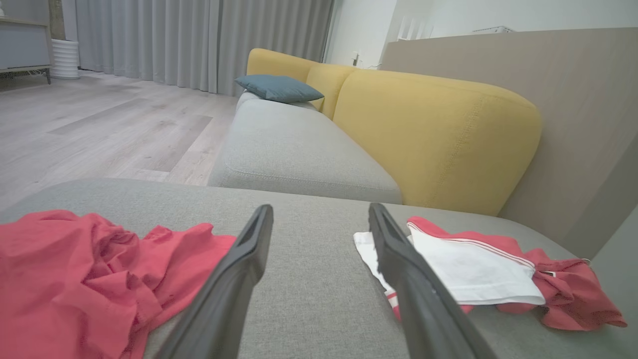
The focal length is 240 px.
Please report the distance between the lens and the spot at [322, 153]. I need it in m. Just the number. 0.757
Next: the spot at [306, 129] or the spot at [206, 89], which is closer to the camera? spot at [306, 129]
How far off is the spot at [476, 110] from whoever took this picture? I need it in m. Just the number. 0.619
